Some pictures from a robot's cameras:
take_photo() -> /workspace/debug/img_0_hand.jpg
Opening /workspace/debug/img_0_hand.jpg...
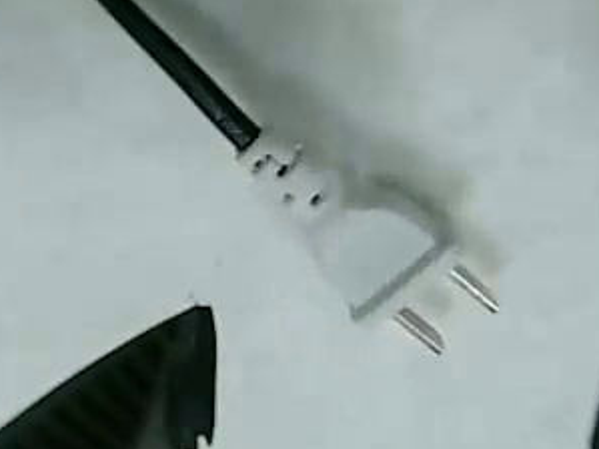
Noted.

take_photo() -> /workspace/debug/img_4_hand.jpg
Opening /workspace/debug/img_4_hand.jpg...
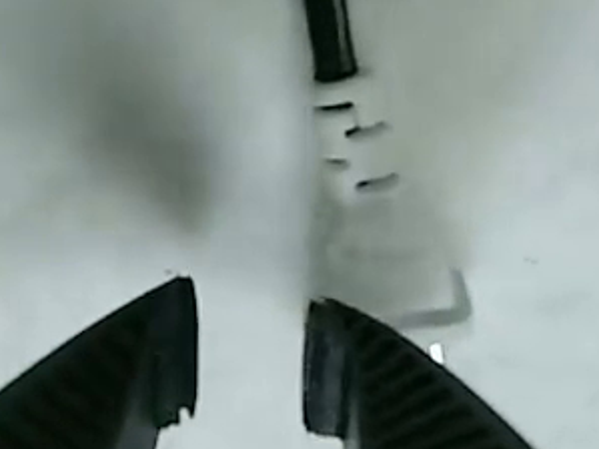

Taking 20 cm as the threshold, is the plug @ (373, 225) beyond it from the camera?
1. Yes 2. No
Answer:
2. No
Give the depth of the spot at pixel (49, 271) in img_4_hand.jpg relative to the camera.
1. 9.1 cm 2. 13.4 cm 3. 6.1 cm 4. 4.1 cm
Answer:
2. 13.4 cm
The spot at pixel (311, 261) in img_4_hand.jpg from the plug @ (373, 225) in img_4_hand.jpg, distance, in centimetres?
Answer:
1.1 cm
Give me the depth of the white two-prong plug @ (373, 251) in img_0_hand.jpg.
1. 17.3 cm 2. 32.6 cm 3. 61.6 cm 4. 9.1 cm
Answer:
1. 17.3 cm
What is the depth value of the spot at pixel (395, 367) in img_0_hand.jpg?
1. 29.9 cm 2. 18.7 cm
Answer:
2. 18.7 cm
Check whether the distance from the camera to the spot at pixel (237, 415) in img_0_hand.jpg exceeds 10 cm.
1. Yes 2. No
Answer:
1. Yes
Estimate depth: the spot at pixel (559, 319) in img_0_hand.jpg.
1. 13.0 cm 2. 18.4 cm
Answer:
2. 18.4 cm
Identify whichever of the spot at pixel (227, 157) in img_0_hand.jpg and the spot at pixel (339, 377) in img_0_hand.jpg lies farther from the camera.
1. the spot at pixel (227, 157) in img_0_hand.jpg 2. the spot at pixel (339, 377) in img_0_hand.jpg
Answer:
2. the spot at pixel (339, 377) in img_0_hand.jpg
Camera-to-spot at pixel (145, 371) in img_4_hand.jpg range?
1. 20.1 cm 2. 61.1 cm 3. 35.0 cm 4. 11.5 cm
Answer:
4. 11.5 cm
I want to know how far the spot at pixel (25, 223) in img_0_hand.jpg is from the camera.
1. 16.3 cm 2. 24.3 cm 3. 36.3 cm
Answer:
1. 16.3 cm
